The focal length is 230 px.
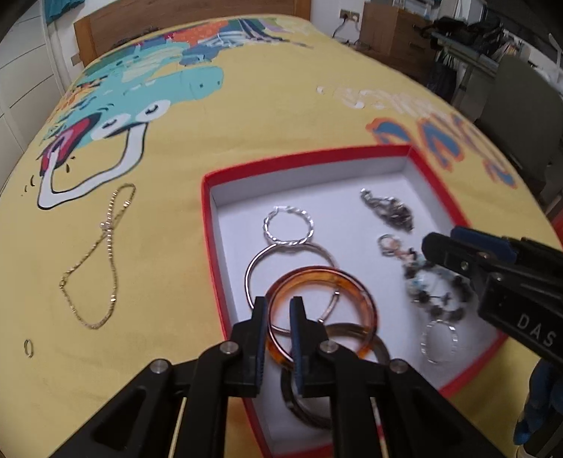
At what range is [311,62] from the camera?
483 millimetres

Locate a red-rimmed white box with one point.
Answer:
(211,230)

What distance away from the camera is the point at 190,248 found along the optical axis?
6.73 inches

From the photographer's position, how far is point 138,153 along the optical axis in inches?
9.32

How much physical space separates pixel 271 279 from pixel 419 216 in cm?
15.1

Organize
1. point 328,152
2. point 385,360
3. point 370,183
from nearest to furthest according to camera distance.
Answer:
point 385,360 → point 328,152 → point 370,183

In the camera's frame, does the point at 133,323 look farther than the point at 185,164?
No

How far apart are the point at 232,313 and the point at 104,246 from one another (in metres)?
0.146

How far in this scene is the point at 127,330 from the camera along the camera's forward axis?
0.133 meters

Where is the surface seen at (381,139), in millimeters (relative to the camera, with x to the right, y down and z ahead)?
(129, -117, 260)

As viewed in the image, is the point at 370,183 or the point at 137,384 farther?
the point at 370,183

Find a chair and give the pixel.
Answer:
(524, 103)

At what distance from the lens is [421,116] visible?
0.323 metres

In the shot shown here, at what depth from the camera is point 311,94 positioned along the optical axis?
13.03 inches

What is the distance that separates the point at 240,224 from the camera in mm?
184

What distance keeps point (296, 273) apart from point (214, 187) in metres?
0.092

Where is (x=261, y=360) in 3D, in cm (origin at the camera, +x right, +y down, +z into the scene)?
(-0.7, 4.8, 7.4)

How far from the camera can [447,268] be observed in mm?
109

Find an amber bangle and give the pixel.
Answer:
[340, 286]

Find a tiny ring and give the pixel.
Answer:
[28, 348]

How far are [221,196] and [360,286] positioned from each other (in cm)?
12.8

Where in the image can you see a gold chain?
(102,260)
